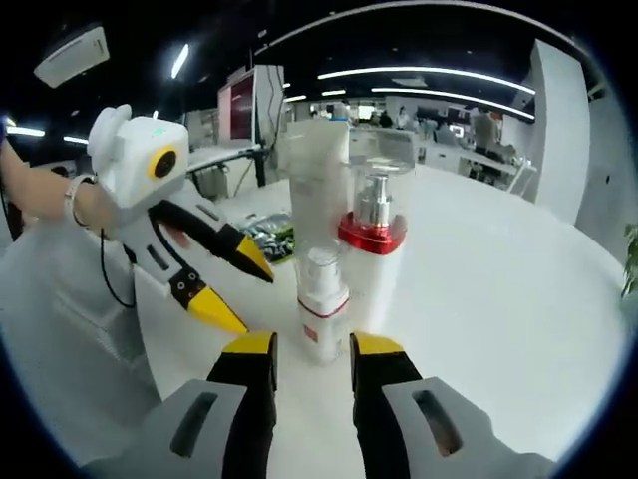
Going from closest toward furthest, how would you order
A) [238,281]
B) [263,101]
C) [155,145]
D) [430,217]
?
[155,145], [238,281], [430,217], [263,101]

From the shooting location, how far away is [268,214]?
1.496 feet

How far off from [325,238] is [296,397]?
13.7 centimetres

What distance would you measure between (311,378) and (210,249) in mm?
147

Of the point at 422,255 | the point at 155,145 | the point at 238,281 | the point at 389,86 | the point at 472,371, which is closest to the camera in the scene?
the point at 155,145

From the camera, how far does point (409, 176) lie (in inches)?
28.65

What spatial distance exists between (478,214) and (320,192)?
0.526 metres

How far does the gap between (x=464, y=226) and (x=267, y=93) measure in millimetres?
4765

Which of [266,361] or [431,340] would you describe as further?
[431,340]

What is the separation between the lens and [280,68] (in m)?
3.578

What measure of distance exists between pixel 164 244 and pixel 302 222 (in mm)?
113

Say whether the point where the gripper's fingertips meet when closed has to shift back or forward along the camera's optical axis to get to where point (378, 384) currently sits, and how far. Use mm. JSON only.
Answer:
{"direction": "back", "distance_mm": 65}

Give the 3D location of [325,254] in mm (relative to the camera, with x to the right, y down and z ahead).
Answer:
(6, 8, 119)

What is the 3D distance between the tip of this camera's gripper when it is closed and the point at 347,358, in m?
0.075

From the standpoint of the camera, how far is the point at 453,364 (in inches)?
5.90

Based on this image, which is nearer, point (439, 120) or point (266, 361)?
point (266, 361)

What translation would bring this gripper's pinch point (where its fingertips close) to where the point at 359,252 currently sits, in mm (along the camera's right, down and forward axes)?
(15, -48, -5)

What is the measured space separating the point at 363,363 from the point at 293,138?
14.5 centimetres

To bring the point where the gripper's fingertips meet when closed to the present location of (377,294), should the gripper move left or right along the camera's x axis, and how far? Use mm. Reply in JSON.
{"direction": "right", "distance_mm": 30}

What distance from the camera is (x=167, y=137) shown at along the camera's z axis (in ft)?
0.357

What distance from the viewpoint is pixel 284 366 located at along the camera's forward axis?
17.0 centimetres

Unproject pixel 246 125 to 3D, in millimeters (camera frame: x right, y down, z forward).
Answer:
(-205, -349, 546)

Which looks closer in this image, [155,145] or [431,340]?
[155,145]

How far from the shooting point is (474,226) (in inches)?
15.17

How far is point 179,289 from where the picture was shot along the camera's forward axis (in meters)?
0.128

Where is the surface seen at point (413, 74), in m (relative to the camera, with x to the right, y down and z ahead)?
(2.314, -3.930, 3.417)

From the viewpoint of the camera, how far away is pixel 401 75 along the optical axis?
364.9 centimetres
